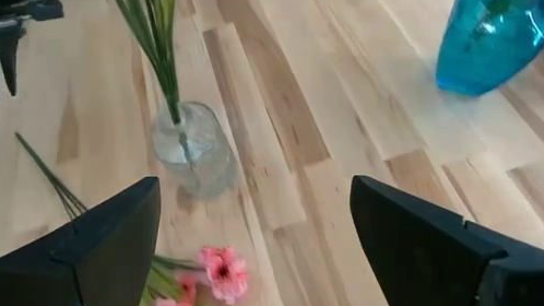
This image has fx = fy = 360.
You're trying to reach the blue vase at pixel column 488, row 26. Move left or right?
Right.
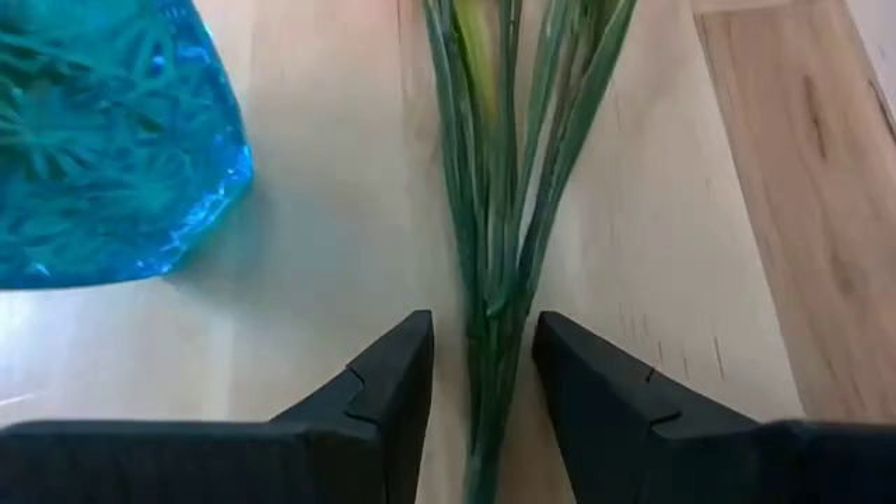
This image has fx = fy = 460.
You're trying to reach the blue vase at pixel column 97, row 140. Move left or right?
Left.
